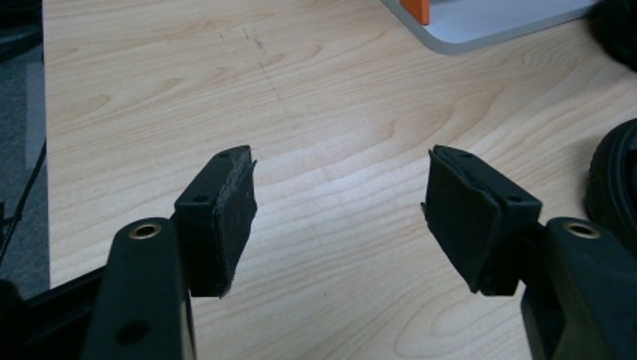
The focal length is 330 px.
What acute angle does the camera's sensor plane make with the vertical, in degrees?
Around 58 deg
